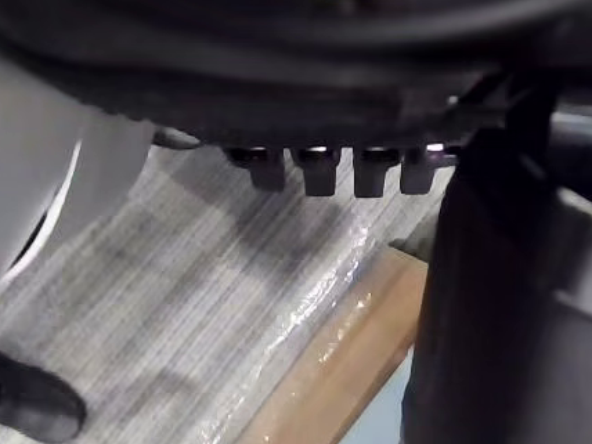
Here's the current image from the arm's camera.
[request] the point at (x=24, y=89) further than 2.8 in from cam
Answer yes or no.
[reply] Yes.
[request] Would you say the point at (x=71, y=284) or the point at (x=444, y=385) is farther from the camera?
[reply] The point at (x=71, y=284).
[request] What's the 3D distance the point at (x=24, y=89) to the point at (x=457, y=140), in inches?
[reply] About 3.6 in.
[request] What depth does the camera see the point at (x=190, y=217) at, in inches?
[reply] About 24.0 in.
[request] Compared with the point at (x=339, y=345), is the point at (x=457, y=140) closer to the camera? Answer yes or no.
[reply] Yes.
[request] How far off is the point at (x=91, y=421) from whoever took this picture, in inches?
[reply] About 24.6 in.
